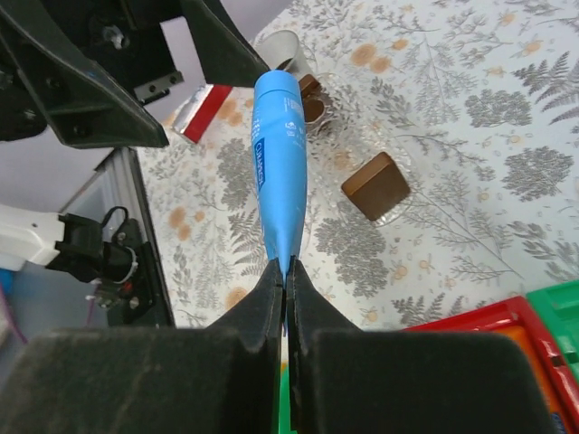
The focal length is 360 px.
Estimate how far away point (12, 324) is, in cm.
79.3
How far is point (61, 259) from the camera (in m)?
0.512
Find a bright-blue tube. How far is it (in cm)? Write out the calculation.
Pixel: (278, 128)
Endpoints: (256, 178), (306, 177)
Apparent size = sqrt((306 - 256)^2 + (178 - 177)^2) = 50 px
Actual size ≈ 2.3 cm
Distance from the camera = focal length * actual size / apparent size = 360 * 2.3 / 50 = 16.6 cm
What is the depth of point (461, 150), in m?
0.407
